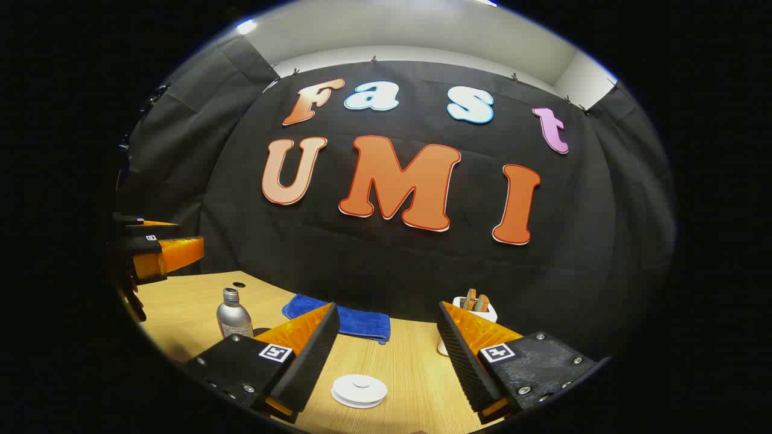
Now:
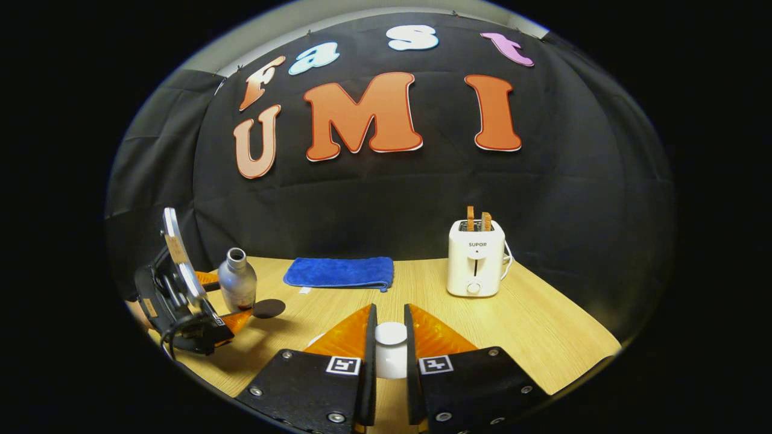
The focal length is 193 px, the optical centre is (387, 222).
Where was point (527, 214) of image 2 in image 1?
[515, 297]
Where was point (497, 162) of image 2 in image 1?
[505, 252]
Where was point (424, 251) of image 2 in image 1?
[421, 315]
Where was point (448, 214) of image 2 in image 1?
[450, 288]
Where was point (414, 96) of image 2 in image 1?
[455, 176]
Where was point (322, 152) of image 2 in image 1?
[356, 208]
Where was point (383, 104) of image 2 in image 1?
[426, 179]
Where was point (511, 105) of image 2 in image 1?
[534, 200]
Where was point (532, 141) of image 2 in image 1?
[539, 235]
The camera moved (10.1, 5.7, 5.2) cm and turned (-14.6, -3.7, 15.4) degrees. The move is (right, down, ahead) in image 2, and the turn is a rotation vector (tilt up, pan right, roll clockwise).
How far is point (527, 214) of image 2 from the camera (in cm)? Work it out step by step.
Same point in image 1: (515, 297)
Lens distortion: too large to triangulate
Depth ≈ 47.1 cm
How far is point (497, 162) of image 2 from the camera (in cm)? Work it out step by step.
Same point in image 1: (505, 252)
Lens distortion: too large to triangulate
Depth ≈ 45.1 cm
